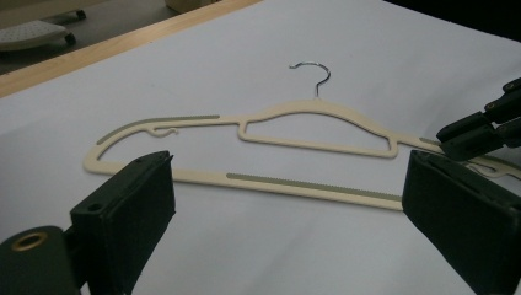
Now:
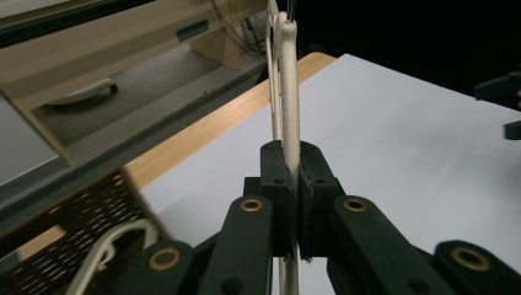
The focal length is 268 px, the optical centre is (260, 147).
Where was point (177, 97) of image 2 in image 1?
hidden
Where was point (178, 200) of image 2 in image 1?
[21, 128]
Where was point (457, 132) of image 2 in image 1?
[449, 66]
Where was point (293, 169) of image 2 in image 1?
moved
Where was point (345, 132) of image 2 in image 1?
[296, 58]
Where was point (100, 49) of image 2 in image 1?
out of view
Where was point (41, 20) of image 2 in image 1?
out of view
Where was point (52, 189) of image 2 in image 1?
out of view
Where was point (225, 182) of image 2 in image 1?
[103, 108]
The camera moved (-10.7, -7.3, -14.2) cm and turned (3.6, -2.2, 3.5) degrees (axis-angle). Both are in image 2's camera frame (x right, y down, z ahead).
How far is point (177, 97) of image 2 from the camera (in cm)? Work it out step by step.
Match in image 1: hidden, so can't triangulate
Depth by eye ≈ 168.9 cm
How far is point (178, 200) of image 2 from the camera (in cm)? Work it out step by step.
Match in image 1: (21, 128)
Lens distortion: small
Corrected for the turn = (21, 128) rotated by (-3.6, 2.2, -3.5) degrees = (39, 159)
Disparity in x = 39 − 178 = -139 px
Pixels from centre = 39 − 260 = -221 px
Depth = (focal length × move right − pixels from centre × move ahead) / disparity = (268 × (-10.7) − (-221) × (-14.2)) / (-139) = (-2867.6 − 3138.2) / (-139) = -6005.8 / (-139) = 43.2 cm
